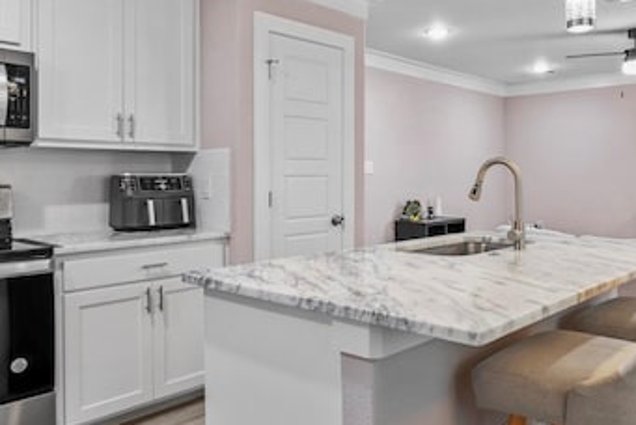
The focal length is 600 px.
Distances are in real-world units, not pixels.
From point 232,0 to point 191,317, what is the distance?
1700mm

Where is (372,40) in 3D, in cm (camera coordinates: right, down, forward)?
(48, -151, 515)

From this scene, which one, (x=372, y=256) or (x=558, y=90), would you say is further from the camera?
(x=558, y=90)

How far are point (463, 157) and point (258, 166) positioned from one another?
4059 millimetres

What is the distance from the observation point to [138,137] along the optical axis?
3.29 meters

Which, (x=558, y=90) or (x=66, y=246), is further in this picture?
(x=558, y=90)

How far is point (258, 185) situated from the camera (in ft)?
11.0

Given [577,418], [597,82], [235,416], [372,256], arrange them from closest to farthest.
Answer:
1. [577,418]
2. [235,416]
3. [372,256]
4. [597,82]

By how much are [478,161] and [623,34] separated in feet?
8.57

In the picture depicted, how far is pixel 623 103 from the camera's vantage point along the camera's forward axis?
6.53m

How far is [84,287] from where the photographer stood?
2862 millimetres

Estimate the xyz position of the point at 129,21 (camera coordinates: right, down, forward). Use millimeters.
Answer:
(-984, -1014, 3226)

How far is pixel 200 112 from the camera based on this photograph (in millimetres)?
3514

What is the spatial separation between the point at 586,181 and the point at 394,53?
9.69 ft

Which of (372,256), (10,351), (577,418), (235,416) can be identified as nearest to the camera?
(577,418)

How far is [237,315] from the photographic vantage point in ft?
5.61

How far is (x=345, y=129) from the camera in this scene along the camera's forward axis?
3805 mm

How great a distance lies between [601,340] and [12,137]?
253 cm

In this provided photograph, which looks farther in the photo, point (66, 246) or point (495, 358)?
point (66, 246)

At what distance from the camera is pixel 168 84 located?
11.1ft

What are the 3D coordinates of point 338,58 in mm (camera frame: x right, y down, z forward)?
(135, -969, 3736)

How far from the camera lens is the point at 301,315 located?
1.53m

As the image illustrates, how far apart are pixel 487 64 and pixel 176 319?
439cm
